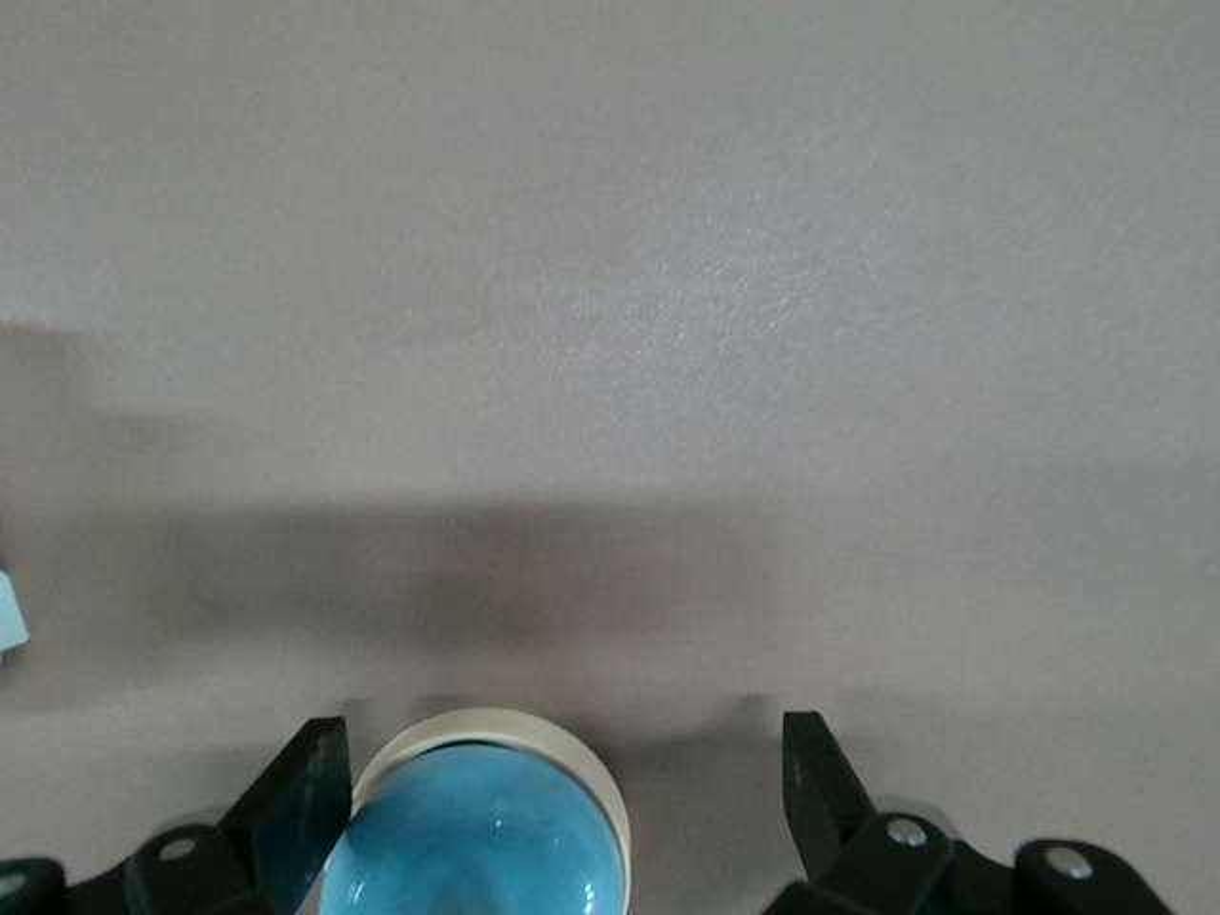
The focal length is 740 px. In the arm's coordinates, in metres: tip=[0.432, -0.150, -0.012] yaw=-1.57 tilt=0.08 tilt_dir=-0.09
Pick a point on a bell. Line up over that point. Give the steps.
Bell: pixel (487, 839)
Spot straight below the gripper: (565, 729)
Offset right in the picture ≈ -0.013 m
Offset up in the picture ≈ -0.007 m
Picture right, in the arm's axes = (cos(yaw), sin(yaw)) = (cos(-1.57), sin(-1.57)) = (0.001, -1.000)
Picture up, in the arm's axes = (-sin(yaw), cos(yaw)) = (1.000, 0.001)
Move = offset right · picture right + offset up · picture up = -0.013 · (0.001, -1.000) + (-0.007) · (1.000, 0.001) = (-0.007, 0.013) m
New position = tip + move = (0.432, -0.150) + (-0.007, 0.013) = (0.425, -0.137) m
Distance to move = √((-0.007)² + 0.013²) = 0.015 m
Already lined up (within 0.02 m)? 0.015 < 0.02, so yes
